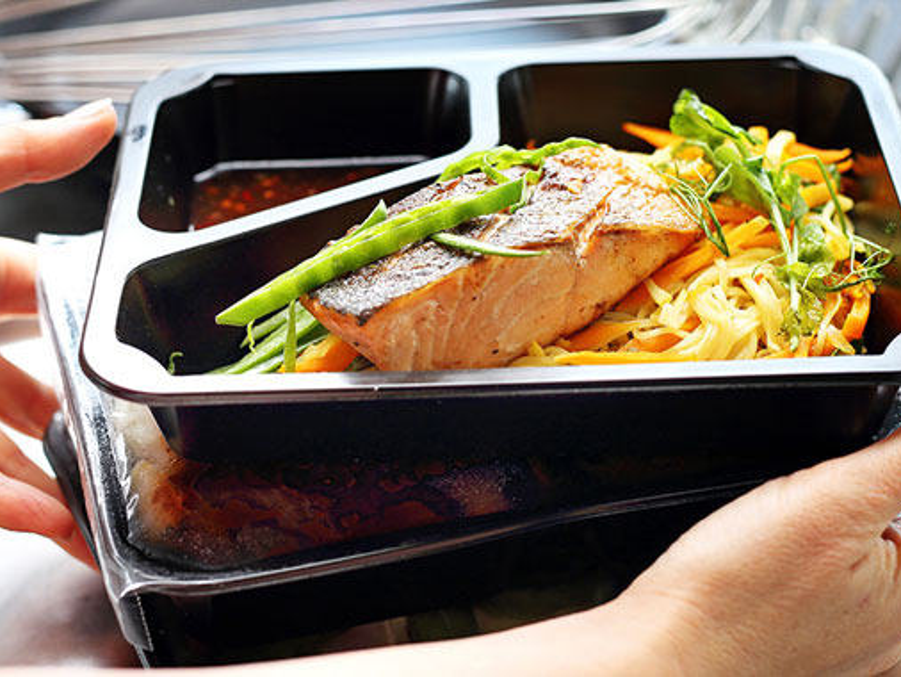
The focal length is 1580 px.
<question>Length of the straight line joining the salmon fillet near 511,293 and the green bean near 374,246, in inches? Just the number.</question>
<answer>1.4</answer>
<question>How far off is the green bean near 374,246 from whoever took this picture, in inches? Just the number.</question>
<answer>14.8</answer>
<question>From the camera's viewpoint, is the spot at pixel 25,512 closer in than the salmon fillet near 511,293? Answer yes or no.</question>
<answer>no</answer>
